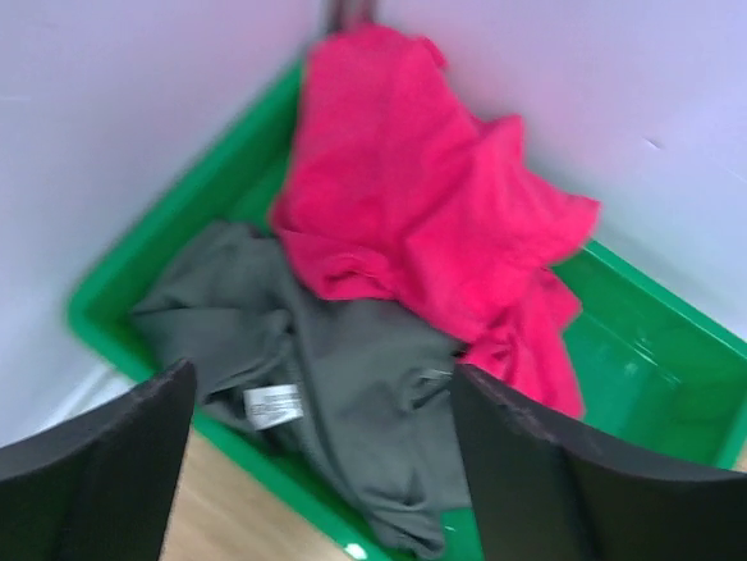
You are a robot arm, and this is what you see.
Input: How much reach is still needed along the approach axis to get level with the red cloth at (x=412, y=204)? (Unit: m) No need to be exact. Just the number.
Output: 0.17
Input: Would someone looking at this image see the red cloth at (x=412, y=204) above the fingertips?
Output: yes
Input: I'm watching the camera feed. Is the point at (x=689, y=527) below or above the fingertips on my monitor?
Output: below
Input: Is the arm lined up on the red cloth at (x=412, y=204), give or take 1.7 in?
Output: no
